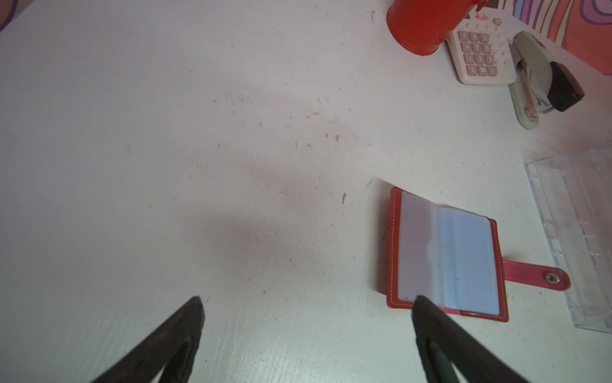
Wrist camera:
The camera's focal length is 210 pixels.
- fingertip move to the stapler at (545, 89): 13.7 inches right, then 2.7 inches up, then 10.7 inches forward
